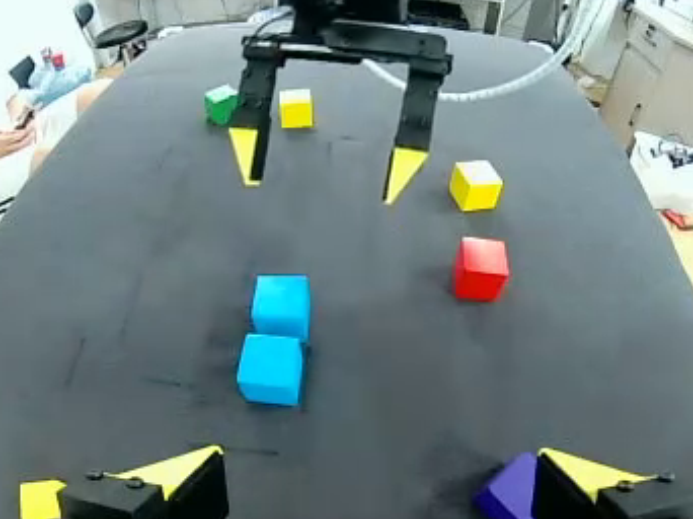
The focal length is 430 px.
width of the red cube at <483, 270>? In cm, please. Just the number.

3.5

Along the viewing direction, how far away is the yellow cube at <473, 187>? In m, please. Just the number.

0.320

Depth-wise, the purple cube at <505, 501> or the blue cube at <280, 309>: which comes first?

purple cube

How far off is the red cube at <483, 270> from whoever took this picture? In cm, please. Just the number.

26.7

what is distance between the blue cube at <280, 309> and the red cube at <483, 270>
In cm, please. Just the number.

12.8

